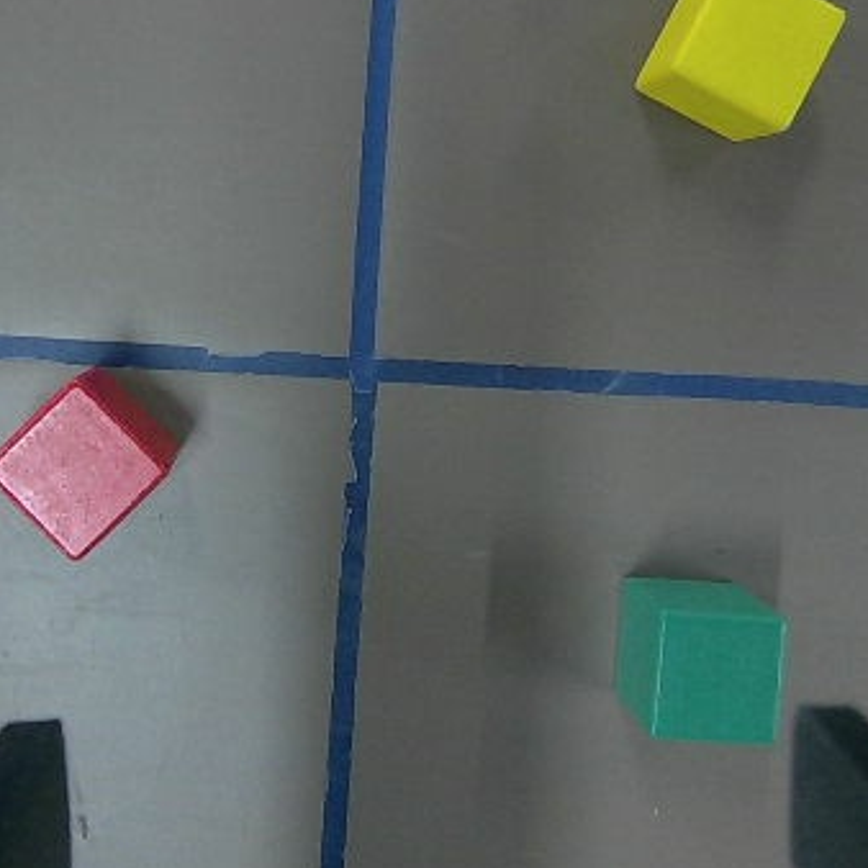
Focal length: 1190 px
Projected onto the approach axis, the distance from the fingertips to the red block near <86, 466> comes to 26.8 centimeters.
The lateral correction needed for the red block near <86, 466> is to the left.
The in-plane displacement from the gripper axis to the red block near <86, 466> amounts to 10.2 centimeters left and 2.8 centimeters down.
